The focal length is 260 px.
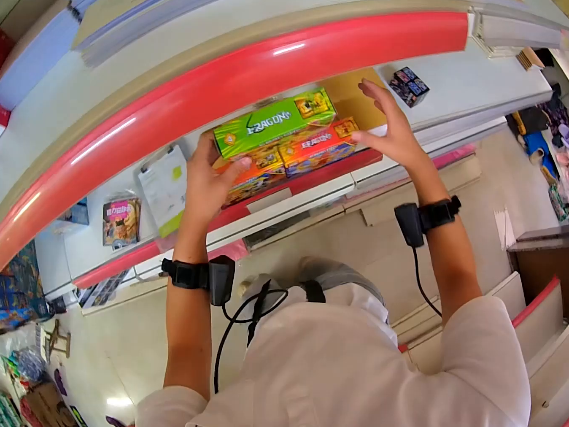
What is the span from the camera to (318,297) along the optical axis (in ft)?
1.44

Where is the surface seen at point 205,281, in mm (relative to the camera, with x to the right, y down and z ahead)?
(-113, 95, 349)

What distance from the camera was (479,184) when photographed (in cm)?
128.3

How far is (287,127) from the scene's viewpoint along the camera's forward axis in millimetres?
294

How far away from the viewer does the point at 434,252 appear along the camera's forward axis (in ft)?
1.15

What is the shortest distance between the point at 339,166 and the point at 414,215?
217 millimetres

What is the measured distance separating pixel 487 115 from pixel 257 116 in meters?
0.70

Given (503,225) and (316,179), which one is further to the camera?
(503,225)

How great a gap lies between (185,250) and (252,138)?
6.66 inches

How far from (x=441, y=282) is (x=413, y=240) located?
0.265 ft

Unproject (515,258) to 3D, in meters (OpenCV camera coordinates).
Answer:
(1.563, 0.329, 1.230)

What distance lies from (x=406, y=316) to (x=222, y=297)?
1.23 meters

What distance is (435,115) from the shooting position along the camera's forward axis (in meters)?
0.70

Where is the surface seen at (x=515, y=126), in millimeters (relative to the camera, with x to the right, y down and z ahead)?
(1901, -719, 1415)

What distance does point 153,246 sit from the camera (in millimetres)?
505

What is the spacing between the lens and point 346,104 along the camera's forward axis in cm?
51.5

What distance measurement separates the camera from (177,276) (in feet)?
1.07

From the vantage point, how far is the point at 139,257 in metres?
0.51

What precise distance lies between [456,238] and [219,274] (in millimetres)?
337
